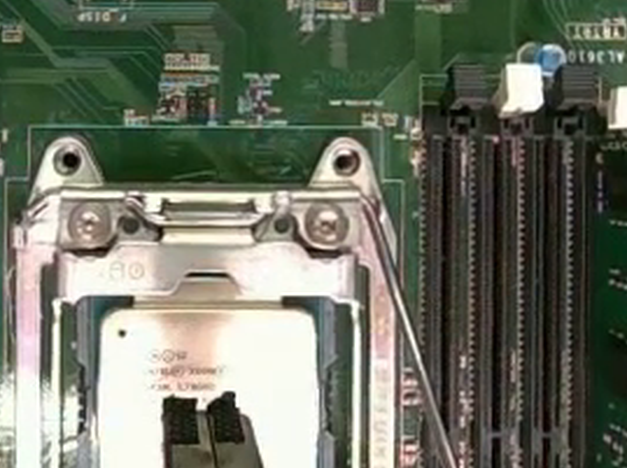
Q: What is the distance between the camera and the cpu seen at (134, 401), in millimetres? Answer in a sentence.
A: The cpu seen at (134, 401) appears at a camera distance of 181 mm.
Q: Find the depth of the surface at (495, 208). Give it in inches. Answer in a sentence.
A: The camera is separated from the surface at (495, 208) by 7.7 in.
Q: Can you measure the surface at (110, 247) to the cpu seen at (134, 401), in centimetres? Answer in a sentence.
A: In the real scene, the surface at (110, 247) and the cpu seen at (134, 401) are separated by 3.0 cm, point to point.
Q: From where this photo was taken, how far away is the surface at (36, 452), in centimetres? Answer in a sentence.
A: In this image, the depth of the surface at (36, 452) is roughly 18.4 cm.
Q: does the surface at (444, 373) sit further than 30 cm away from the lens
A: No.
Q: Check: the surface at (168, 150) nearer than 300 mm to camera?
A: Yes.
